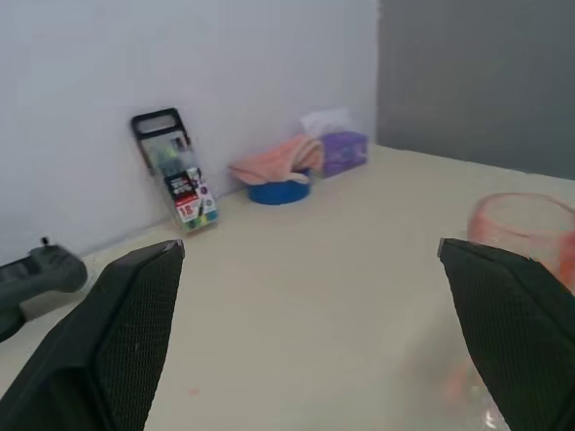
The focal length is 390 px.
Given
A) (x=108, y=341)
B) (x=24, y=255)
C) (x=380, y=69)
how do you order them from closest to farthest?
(x=108, y=341)
(x=24, y=255)
(x=380, y=69)

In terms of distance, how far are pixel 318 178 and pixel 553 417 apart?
0.702 metres

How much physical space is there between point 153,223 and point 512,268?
2.020 ft

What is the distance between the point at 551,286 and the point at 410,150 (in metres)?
0.887

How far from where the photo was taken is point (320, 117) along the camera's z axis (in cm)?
77.5

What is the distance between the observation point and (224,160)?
69.3cm

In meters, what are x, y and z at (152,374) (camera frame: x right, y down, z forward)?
(-0.028, 0.033, 0.078)

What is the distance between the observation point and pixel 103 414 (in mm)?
60

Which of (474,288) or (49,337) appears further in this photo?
(474,288)

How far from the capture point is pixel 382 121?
3.092 ft

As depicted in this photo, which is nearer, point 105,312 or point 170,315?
point 105,312

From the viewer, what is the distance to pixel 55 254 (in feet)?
1.510

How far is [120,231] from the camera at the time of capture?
598mm

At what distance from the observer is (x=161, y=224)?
0.637 m

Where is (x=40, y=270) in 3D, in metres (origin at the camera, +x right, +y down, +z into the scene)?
(-0.283, 0.064, 0.431)

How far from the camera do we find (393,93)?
89.4 cm

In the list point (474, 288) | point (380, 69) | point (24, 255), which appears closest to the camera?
point (474, 288)

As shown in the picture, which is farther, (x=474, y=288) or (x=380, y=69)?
(x=380, y=69)

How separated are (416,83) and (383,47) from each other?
0.113 metres

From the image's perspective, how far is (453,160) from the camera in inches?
30.62

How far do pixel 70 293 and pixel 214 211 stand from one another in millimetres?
229

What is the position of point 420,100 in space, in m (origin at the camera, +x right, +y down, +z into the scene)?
(0.296, -0.255, 0.856)
